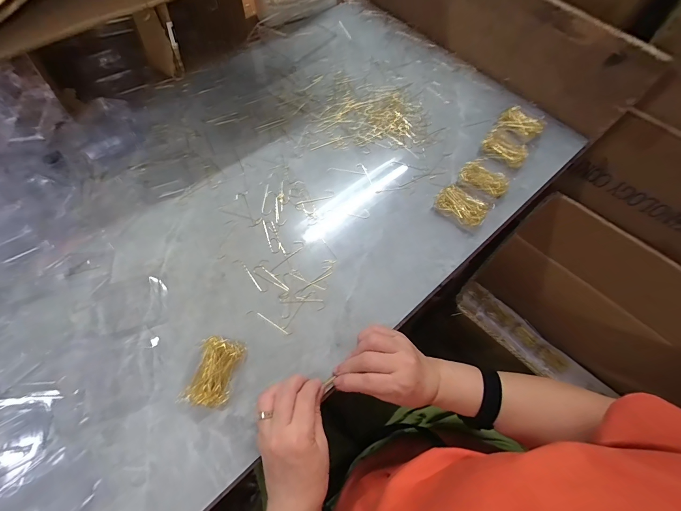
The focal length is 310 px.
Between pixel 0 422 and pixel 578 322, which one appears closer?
pixel 0 422

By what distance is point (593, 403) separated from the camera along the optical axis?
32.8cm

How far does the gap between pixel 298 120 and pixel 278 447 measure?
0.490 meters

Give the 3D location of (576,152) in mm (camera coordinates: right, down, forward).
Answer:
(416, -182, 548)

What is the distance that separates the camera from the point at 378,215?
466 millimetres

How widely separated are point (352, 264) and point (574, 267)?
556mm

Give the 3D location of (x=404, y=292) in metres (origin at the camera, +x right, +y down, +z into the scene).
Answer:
(0.085, 0.049, 0.414)

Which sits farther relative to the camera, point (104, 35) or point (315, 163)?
point (104, 35)

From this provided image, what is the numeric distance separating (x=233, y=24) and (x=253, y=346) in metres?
0.653

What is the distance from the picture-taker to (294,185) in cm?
48.4

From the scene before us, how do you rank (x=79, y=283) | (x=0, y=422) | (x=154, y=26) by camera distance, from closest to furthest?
(x=0, y=422) → (x=79, y=283) → (x=154, y=26)

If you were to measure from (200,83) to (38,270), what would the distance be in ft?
1.357

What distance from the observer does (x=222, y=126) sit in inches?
21.07

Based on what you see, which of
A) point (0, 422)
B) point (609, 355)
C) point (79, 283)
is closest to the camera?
point (0, 422)

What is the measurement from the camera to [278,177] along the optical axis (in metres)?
0.491

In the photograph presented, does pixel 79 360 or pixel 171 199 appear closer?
pixel 79 360

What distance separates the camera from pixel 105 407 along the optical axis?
1.119 feet

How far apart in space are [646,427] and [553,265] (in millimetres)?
515

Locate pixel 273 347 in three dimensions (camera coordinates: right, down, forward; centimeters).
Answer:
(-8.2, 11.2, 37.7)

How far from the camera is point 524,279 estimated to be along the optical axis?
81.2cm

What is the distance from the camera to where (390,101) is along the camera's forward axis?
1.897 ft

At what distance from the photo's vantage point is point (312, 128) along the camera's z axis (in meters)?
0.543

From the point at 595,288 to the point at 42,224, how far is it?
3.254ft
